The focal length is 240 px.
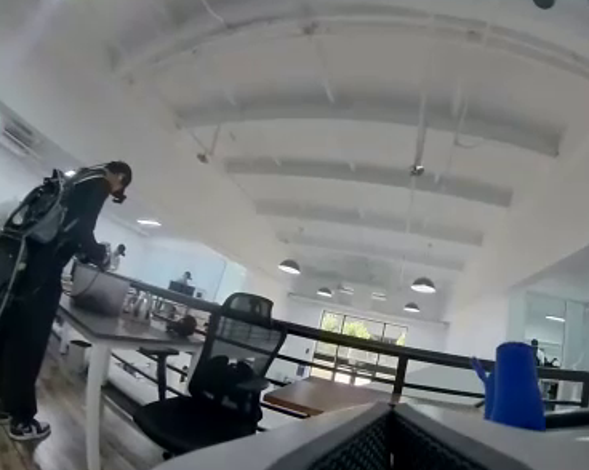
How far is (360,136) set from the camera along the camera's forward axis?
3376mm

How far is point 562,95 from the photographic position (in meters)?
1.364

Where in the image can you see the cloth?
[516, 384]

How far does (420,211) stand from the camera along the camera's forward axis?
4.193 m

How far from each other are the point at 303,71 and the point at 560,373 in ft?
12.178

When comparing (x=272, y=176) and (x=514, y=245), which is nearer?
(x=514, y=245)

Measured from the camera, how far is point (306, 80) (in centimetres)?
281.7

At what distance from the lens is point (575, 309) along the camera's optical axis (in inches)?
84.79

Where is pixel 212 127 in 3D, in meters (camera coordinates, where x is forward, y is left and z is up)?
(3.994, 1.347, 1.703)

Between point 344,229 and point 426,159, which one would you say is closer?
point 426,159

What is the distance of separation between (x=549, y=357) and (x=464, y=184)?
3360mm

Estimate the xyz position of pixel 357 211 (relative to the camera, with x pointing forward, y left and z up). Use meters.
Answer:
(5.080, -1.296, 0.517)

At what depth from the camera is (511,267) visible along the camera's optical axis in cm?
252.8

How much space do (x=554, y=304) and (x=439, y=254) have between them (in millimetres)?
2805

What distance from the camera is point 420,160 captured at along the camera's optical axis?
2.376m

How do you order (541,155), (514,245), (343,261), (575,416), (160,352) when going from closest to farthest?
(575,416)
(160,352)
(541,155)
(514,245)
(343,261)

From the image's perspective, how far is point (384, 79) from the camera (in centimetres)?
240.0

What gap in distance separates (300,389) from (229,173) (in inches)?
184.67
